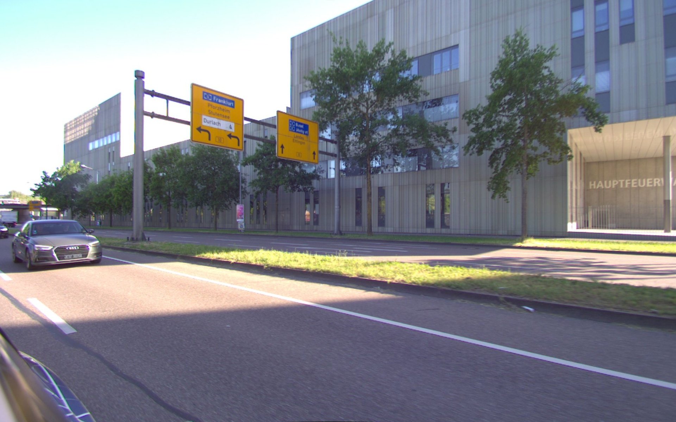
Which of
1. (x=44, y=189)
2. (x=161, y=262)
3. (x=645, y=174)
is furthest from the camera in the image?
(x=44, y=189)

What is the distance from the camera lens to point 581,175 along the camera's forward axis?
3804 cm

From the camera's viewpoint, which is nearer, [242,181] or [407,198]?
[407,198]

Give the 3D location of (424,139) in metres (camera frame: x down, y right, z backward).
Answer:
(-4.85, 6.46, -24.74)

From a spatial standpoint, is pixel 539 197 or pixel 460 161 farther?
pixel 460 161

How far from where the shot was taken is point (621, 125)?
22.6 m

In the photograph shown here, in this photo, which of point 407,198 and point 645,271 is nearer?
point 645,271

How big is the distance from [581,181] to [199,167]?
37922 mm

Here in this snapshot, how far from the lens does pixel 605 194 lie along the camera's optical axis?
36.6 m

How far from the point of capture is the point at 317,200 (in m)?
38.1

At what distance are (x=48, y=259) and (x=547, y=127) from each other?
23239 mm

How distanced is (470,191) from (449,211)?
2.23m

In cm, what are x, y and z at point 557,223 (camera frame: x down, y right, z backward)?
(88, 1523, -2383)

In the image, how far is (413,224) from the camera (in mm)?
30518

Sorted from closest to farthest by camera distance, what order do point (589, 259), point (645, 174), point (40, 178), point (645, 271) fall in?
point (645, 271) → point (589, 259) → point (645, 174) → point (40, 178)

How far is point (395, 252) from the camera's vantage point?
14944 mm

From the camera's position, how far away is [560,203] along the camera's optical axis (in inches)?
935

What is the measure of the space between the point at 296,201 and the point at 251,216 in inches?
338

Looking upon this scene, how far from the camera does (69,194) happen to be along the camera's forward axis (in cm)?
6910

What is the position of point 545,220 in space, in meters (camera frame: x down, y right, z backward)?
(0.71, 14.70, -24.25)

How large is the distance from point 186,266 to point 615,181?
4240cm

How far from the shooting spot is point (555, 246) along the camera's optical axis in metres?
17.1

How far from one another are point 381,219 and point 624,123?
18437 mm
